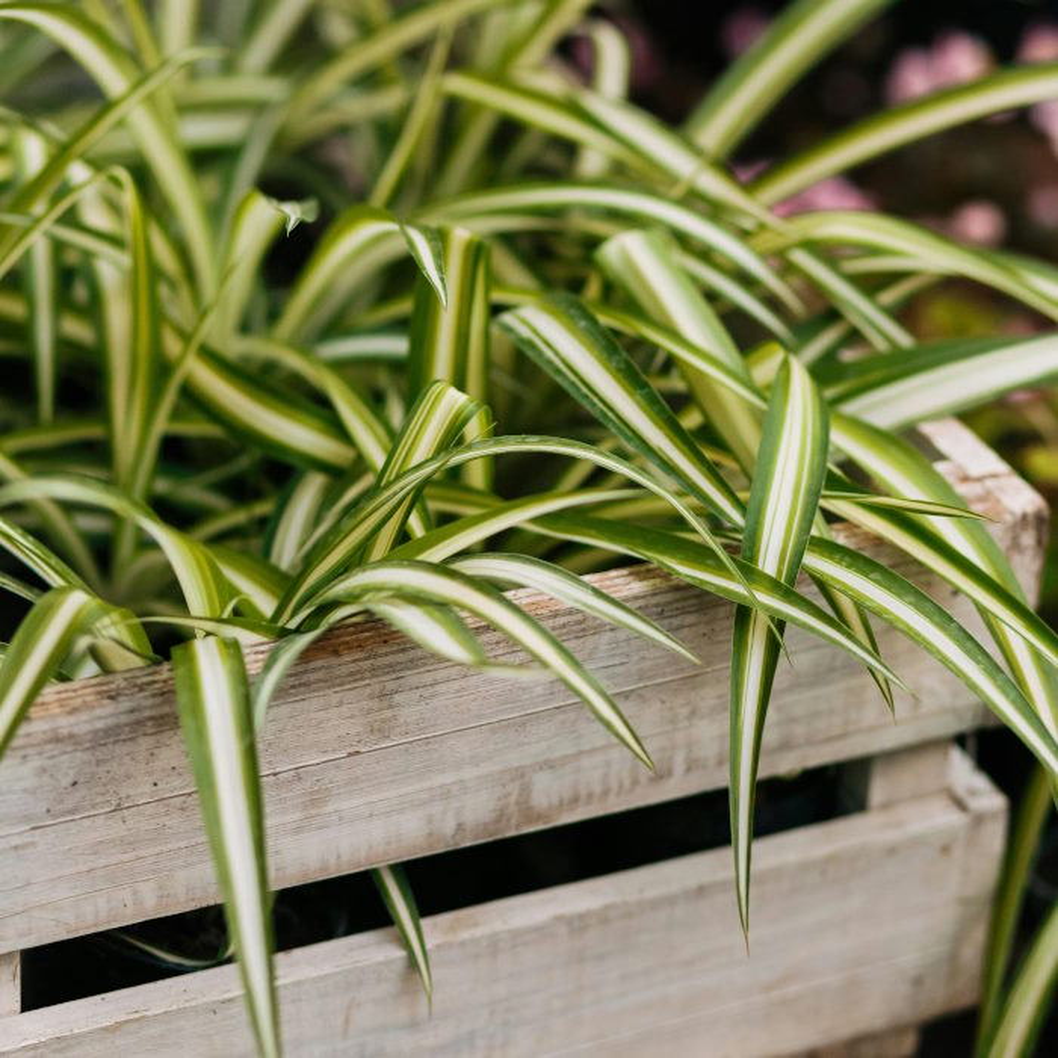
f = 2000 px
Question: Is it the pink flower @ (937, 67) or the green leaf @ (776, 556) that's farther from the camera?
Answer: The farther one is the pink flower.

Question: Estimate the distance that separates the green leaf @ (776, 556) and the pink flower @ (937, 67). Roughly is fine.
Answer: Roughly 54 centimeters in a straight line.

